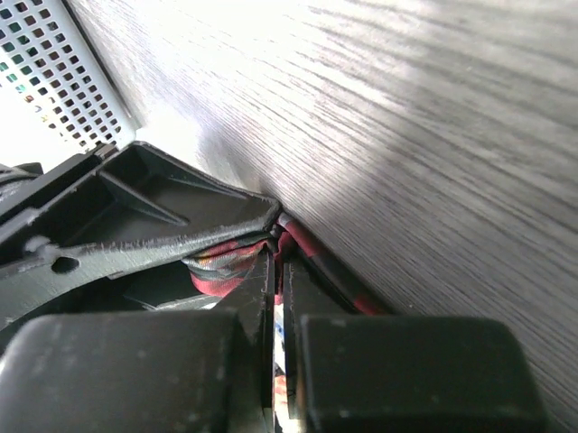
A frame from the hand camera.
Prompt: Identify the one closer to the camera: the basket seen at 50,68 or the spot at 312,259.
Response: The spot at 312,259

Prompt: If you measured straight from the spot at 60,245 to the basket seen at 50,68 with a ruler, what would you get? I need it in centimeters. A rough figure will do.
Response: 27 centimeters

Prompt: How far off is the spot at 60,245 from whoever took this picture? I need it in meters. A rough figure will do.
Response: 0.14 meters

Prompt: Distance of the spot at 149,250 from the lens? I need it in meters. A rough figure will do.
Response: 0.13 meters

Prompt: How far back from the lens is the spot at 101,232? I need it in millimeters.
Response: 144 millimeters

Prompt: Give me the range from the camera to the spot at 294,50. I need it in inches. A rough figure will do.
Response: 3 inches

